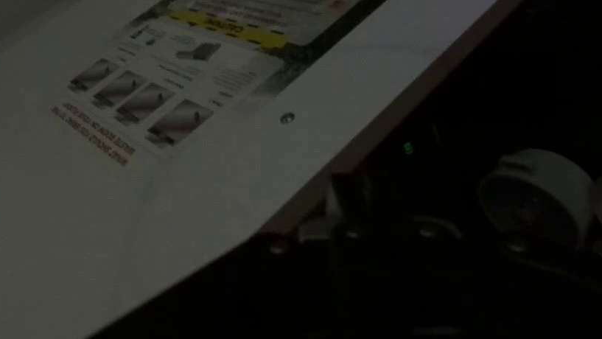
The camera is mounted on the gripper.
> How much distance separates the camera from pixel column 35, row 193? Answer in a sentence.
The distance from the camera to pixel column 35, row 193 is 32.3 cm.
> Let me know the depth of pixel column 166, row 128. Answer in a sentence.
Seen from the camera, pixel column 166, row 128 lies at a depth of 32.7 cm.
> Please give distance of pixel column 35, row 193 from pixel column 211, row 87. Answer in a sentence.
The actual distance between pixel column 35, row 193 and pixel column 211, row 87 is close to 12.8 cm.
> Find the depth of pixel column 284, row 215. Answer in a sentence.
In camera coordinates, pixel column 284, row 215 has a depth of 25.4 cm.
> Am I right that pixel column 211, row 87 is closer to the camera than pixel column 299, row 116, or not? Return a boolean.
false
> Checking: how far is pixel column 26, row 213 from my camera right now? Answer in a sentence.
Seen from the camera, pixel column 26, row 213 lies at a depth of 31.1 cm.
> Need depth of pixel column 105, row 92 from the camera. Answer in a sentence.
Pixel column 105, row 92 appears at a camera distance of 38.4 cm.
